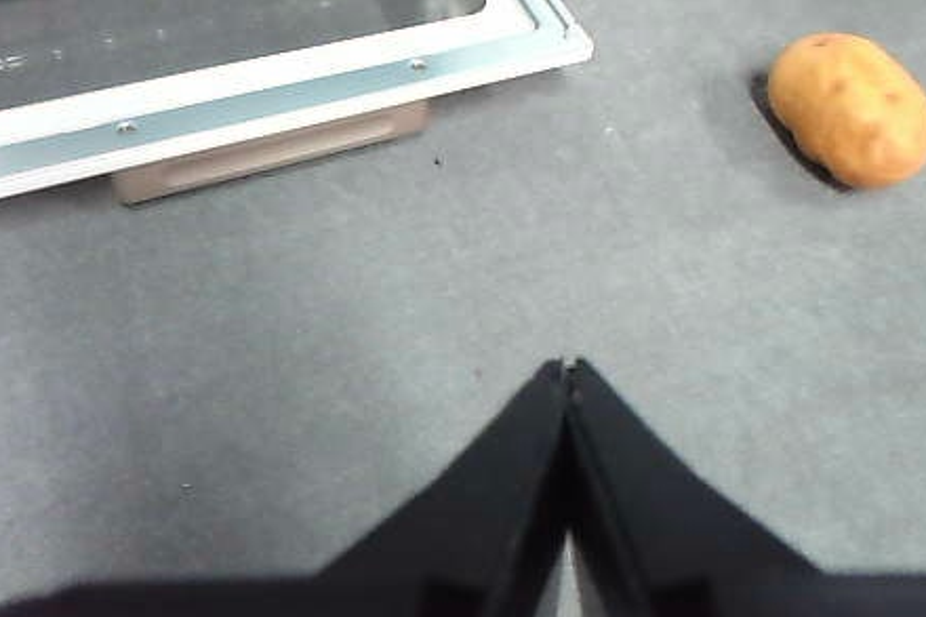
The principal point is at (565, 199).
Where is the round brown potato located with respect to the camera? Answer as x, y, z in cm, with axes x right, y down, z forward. 13.8, -4.1, 45.5
